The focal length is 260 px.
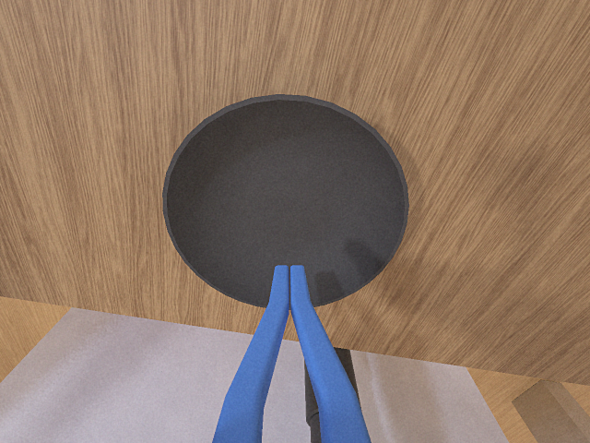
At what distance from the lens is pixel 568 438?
1.36m

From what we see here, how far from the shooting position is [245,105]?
0.491 feet

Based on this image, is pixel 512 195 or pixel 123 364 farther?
pixel 123 364

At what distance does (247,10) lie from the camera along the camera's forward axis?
0.16m

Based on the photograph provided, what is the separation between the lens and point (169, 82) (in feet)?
0.59

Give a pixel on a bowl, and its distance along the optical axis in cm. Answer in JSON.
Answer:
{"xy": [285, 198], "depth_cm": 22.3}

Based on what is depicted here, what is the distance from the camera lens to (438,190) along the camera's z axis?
223 mm

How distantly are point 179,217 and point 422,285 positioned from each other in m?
0.25

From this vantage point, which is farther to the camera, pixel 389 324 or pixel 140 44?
pixel 389 324

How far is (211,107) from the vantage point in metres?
0.19

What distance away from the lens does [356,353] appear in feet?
2.31

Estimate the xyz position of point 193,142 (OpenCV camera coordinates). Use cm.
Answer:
(-6.6, -5.1, 16.5)

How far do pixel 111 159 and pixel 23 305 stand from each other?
1599 mm

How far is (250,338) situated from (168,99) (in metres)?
0.62

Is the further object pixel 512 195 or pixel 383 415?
pixel 383 415

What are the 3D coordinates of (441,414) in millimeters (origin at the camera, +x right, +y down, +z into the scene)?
(351, 464, 614)

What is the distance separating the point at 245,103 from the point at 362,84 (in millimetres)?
88

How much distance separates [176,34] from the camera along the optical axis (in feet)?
0.55
